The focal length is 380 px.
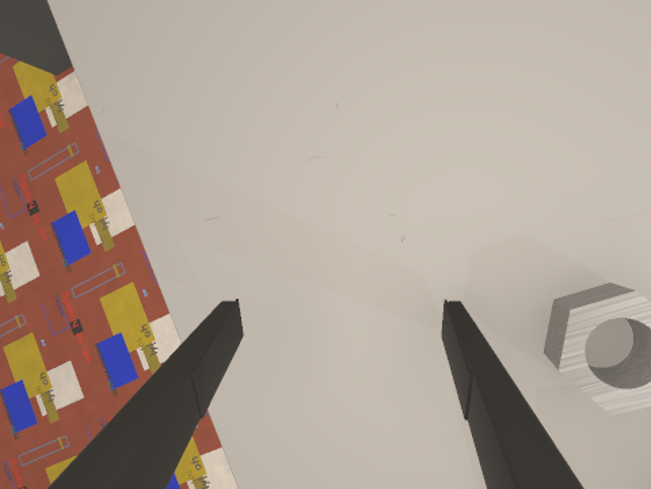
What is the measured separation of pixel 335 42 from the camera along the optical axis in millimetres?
141

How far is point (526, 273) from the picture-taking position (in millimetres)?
124

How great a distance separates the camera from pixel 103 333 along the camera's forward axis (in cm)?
114.0

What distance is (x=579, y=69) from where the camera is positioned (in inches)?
4.57

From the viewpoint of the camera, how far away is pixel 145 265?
1.091 meters

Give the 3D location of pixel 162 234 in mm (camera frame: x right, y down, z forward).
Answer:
(-68, -5, 167)

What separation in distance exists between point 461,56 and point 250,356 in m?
0.139

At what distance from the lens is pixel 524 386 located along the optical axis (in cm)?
12.6

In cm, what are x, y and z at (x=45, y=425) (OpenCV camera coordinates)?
(-80.0, 51.8, 121.1)

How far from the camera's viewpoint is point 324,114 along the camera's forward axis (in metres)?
0.143

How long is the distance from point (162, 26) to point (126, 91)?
3.2cm

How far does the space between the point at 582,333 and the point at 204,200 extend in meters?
0.144

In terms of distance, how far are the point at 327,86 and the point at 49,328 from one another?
135.0 centimetres

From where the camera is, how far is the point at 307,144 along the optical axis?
146 mm
